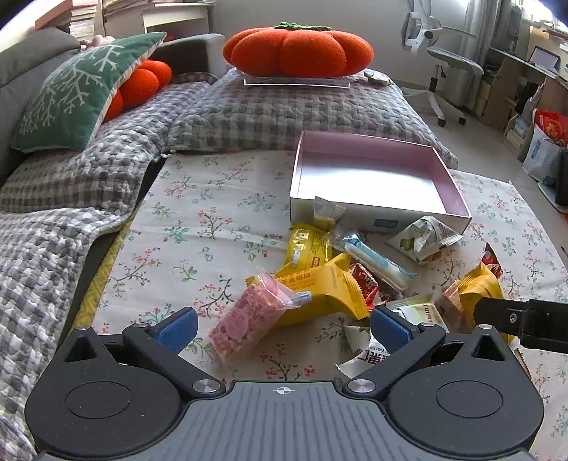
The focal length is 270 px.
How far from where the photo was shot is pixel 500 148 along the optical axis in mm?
1279

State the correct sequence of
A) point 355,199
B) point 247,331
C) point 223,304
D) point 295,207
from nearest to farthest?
1. point 247,331
2. point 223,304
3. point 295,207
4. point 355,199

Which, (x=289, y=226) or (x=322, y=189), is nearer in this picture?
(x=289, y=226)

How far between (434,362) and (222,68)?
904mm

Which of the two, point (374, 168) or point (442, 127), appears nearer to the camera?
point (374, 168)

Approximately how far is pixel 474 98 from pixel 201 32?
2277 millimetres

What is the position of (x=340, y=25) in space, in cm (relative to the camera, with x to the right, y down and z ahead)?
(43.2, -169.7, 148.8)

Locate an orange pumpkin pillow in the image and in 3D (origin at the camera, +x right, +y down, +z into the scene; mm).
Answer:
[299, 48], at (28, -387, 417)

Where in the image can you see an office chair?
(441,56)

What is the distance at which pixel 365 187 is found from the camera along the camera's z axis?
391 millimetres

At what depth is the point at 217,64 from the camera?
666 mm

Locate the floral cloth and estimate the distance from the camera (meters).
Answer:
[199,226], 0.340 meters

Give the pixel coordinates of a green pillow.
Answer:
[78, 92]

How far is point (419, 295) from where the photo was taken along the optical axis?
0.879ft

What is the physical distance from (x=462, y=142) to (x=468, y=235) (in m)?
1.364

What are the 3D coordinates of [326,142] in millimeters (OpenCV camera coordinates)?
(74, -182, 439)

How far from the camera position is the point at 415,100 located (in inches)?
57.99

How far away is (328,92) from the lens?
49.0 cm

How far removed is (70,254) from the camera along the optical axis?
9.64 inches

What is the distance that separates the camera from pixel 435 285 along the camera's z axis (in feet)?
0.903

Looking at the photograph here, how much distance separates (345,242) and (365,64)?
0.463m

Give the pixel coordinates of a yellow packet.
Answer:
(319, 287)

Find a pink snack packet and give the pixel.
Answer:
[248, 318]
